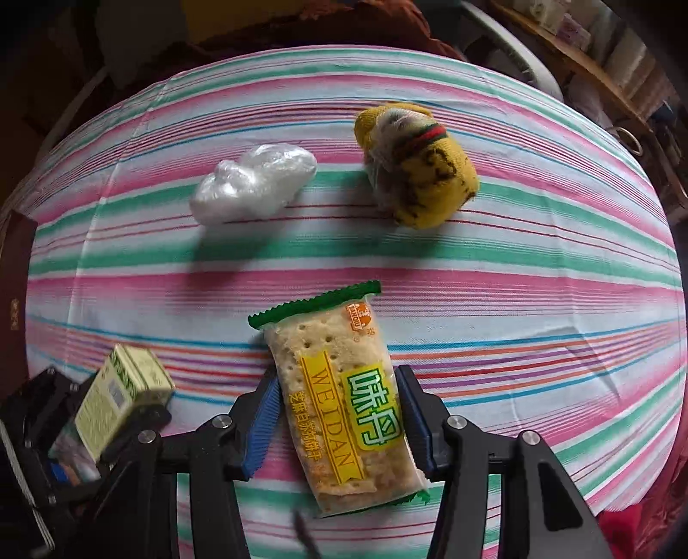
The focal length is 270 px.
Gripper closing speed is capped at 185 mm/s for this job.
What distance separates point (160, 133) from the camera? Report lengths in inches. Number only.

6.0

How far away from the viewer does the cracker packet located at (344, 399) sit? Report lengths in inches. Number only.

3.9

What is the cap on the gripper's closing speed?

The closing speed is capped at 185 mm/s.

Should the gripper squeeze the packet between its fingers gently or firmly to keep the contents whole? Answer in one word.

Gently

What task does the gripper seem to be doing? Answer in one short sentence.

It seems to be picking up or putting down a packaged snack on a table.

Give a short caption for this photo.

Gripper at work over a striped tablecloth

